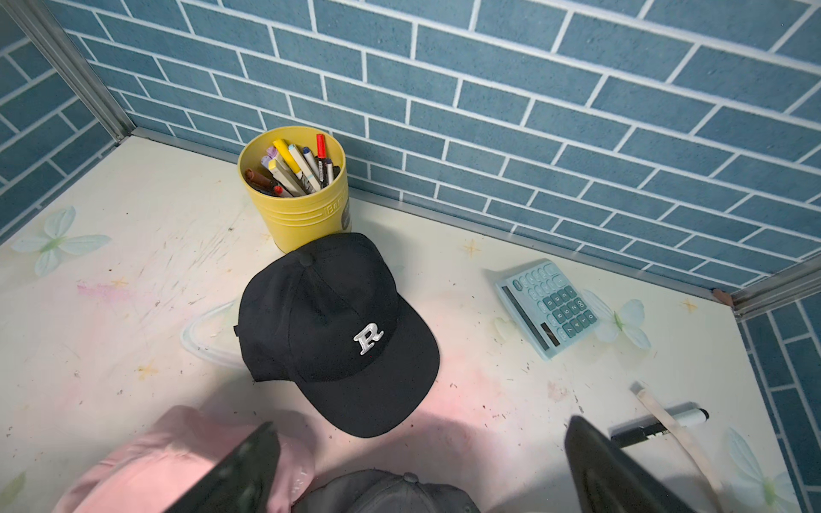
how much left or right till im lined up with the calculator at column 547, row 307
Roughly is fine. Reply in plain English.
Answer: 199mm to the right to line up with the calculator at column 547, row 307.
What is the remaining forward travel for the fingers to reach the calculator at column 547, row 307? Roughly is fine. Tell me briefly.
Answer: Roughly 307mm ahead of the tips.
